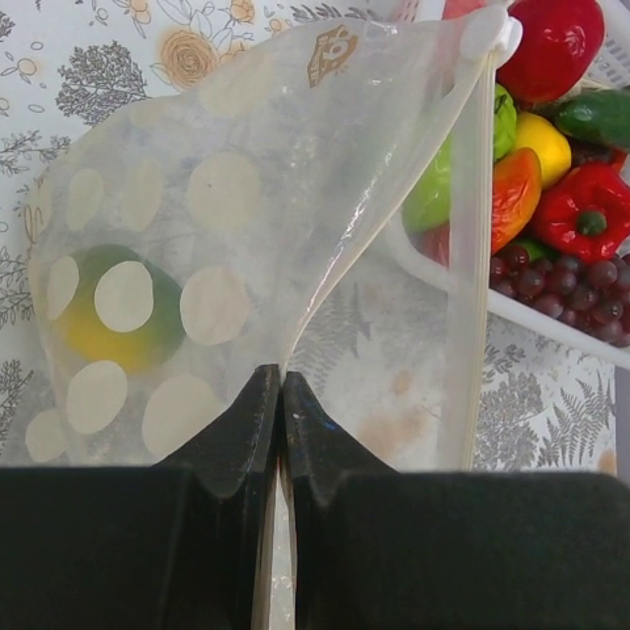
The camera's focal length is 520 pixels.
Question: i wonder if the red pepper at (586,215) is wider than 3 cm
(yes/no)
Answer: Yes.

